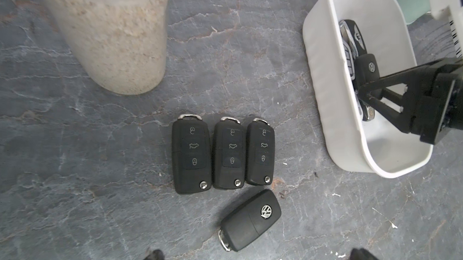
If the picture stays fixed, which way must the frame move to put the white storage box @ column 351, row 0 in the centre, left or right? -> right
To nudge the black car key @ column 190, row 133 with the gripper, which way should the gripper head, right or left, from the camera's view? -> left
